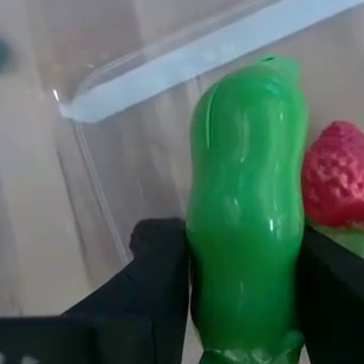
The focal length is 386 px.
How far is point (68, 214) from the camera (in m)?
0.152
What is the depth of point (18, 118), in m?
0.153
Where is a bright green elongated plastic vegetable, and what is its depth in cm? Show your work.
Position in the image: (246, 226)
Endpoints: (187, 219), (303, 221)
Size in the image = sqrt((303 - 187)**2 + (221 - 219)**2) = 116 px
True size ~ 2.8 cm
Depth = focal length * true size / size in the image = 386 * 2.8 / 116 = 9.3 cm
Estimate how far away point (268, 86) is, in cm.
8.9
